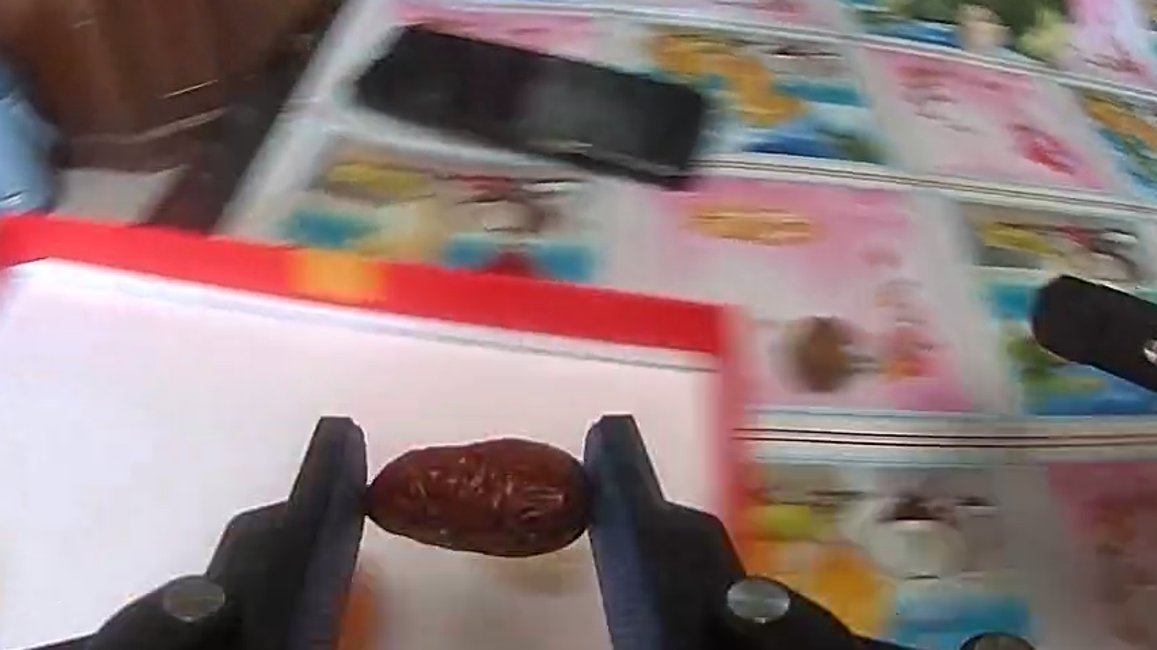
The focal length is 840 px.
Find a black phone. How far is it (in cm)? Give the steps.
Position in the image: (607, 120)
Opposite edges: (370, 66), (699, 140)
Size in the image = sqrt((699 - 370)**2 + (140 - 66)**2) = 337 px
Actual size ~ 16.1 cm
Depth = focal length * actual size / size in the image = 840 * 16.1 / 337 = 40.1 cm
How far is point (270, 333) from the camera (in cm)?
27.1
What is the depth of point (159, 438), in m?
0.24
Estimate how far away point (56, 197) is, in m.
1.55
